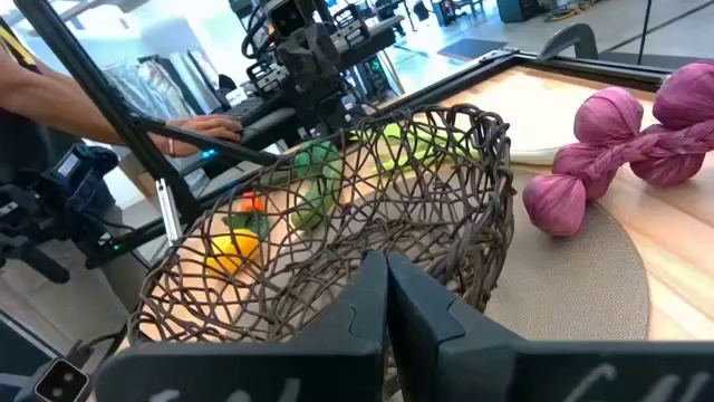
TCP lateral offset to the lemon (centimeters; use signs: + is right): -17.6
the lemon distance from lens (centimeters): 47.5
